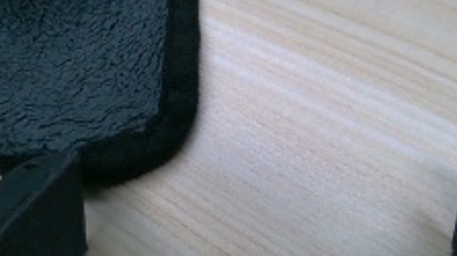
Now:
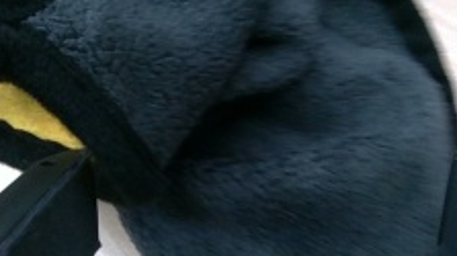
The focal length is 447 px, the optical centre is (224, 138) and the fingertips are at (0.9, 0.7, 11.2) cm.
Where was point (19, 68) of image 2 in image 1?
out of view
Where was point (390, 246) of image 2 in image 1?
[119, 8]
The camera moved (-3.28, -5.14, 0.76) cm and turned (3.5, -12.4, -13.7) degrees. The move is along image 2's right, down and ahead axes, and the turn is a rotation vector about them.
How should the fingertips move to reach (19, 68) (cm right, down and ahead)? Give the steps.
Match in image 1: out of view, so can't triangulate
Depth ≈ 8.3 cm
Right of the camera = (x - centre x) · depth / focal length = (19 - 224) · 8.3 / 447 = -3.8 cm
Down from the camera = (y - centre y) · depth / focal length = (68 - 138) · 8.3 / 447 = -1.3 cm
Offset = (right, down, depth) - fingertips = (-3.8, -1.3, 8.3) - (0.9, 0.7, 11.2) = (-4.7, -2.0, -2.9) cm
If I closed now, would that point be between the fingertips? no
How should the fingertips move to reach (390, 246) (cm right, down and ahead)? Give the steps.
Match in image 1: (119, 8)
Lens distortion: small
Corrected for the turn = (119, 8) rotated by (-3.5, 12.4, 13.7) degrees = (247, 30)
Disparity in y = 30 - 246 = -216 px
Pixels from centre = 30 - 138 = -108 px
Depth = (focal length · move down - pixels from centre · move ahead) / disparity = (447 · (-5.14) - (-108) · 0.76) / (-216) = (-2297.58 - (-82.08)) / (-216) = -2215.5 / (-216) = 10.3 cm
Right of the camera = (x - centre x) · depth / focal length = (390 - 224) · 10.3 / 447 = 3.8 cm
Down from the camera = (y - centre y) · depth / focal length = (246 - 138) · 10.3 / 447 = 2.5 cm
Offset = (right, down, depth) - fingertips = (3.8, 2.5, 10.3) - (0.9, 0.7, 11.2) = (2.9, 1.8, -0.9) cm
If I closed now, would that point be between the fingertips? maybe
